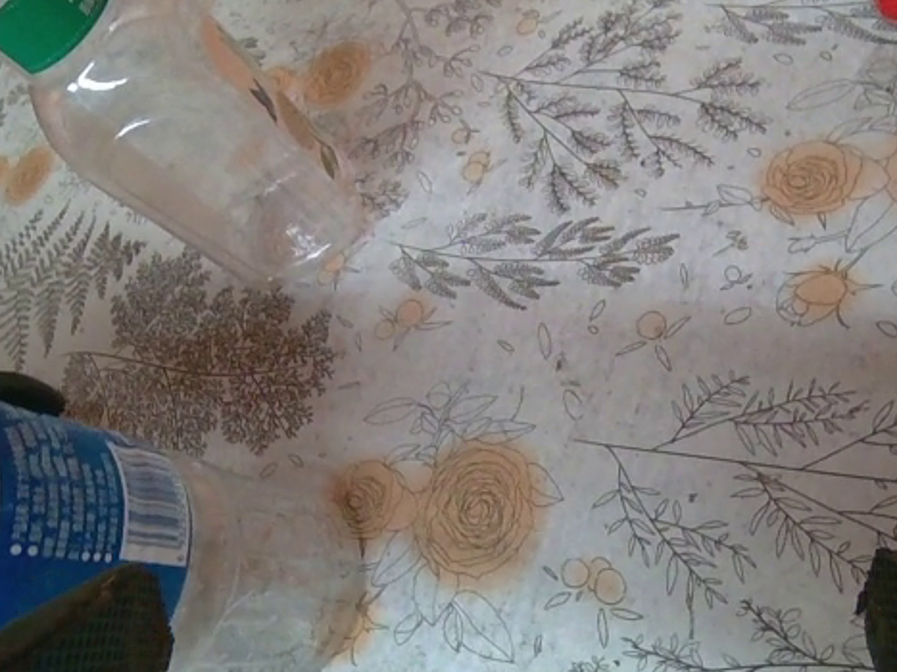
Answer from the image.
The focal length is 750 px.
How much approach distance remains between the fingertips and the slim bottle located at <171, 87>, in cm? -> 16.1 centimeters more.
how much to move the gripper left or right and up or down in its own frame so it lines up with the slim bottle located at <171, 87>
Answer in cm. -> It's 10.1 centimeters left and 4.0 centimeters up.
